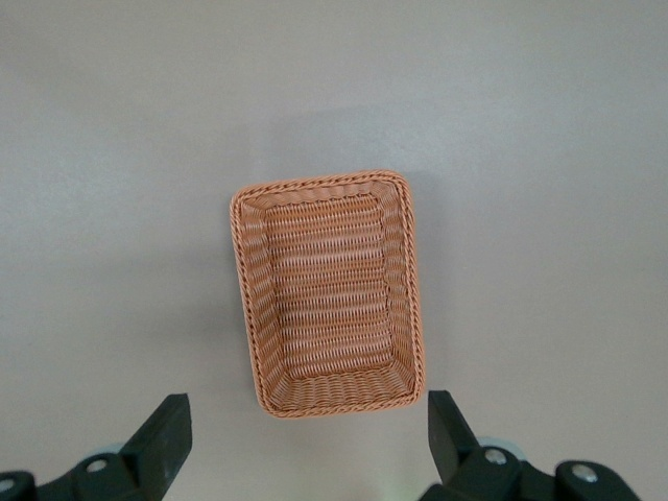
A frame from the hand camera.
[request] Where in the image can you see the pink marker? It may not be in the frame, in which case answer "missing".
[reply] missing
[request] How far does the camera sit from pixel (368, 385)? Use a full sentence.
[reply] The z-distance from the camera to pixel (368, 385) is 0.607 m.
[request] How far is pixel (205, 255) from where the picture was taken? Use a full sentence.
[reply] Seen from the camera, pixel (205, 255) lies at a depth of 0.604 m.
